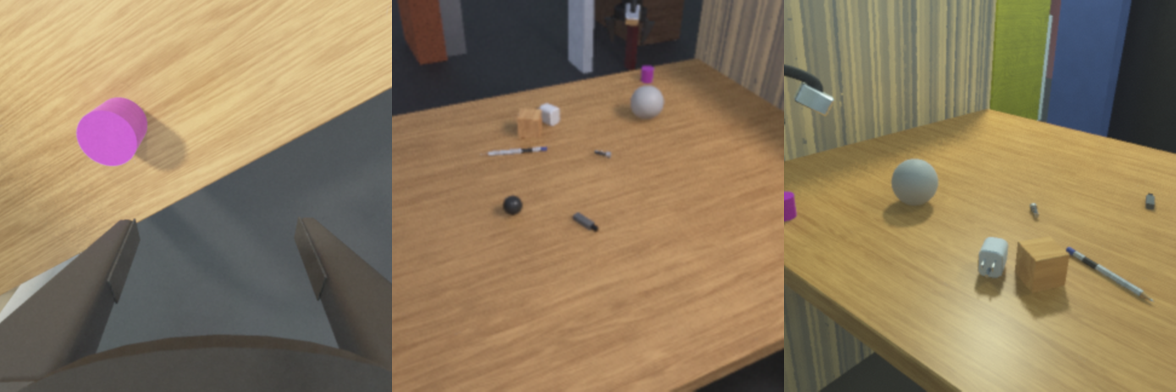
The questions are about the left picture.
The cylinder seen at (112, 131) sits 13.9 centimetres from the camera.
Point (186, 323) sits 130.3 centimetres from the camera.
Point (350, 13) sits 13.3 centimetres from the camera.
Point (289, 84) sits 15.3 centimetres from the camera.
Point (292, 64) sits 14.8 centimetres from the camera.
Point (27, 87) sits 16.0 centimetres from the camera.
